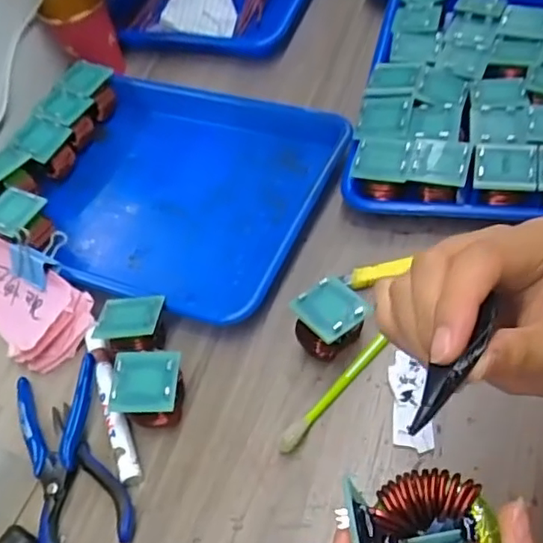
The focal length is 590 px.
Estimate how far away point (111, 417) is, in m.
0.431
